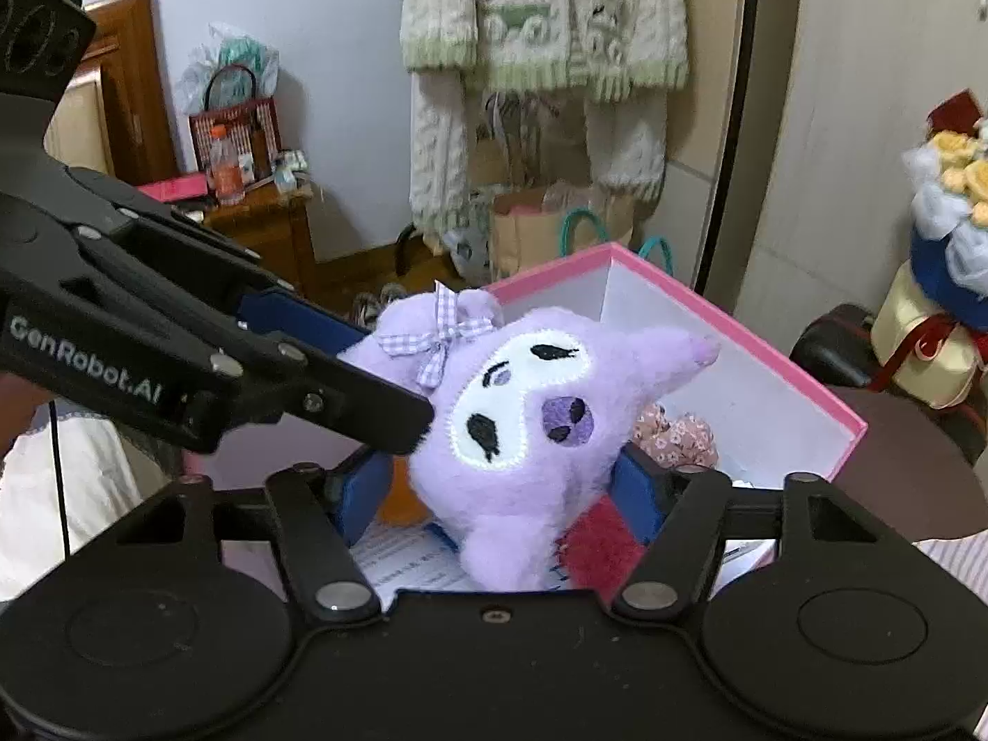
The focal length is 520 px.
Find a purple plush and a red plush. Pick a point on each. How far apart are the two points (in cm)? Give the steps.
Purple plush: at (536, 401), depth ≈ 13.2 cm
Red plush: at (598, 551), depth ≈ 22.4 cm
Offset in the image plane ≈ 9.3 cm
Depth offset = 22.4 − 13.2 = 9.2 cm
Total distance = √(offset in the image plane² + depth offset²) = √(9.3² + 9.2²) = 13.1 cm
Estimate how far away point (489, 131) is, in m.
1.41
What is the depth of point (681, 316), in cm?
31.0
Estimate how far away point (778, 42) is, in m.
0.86
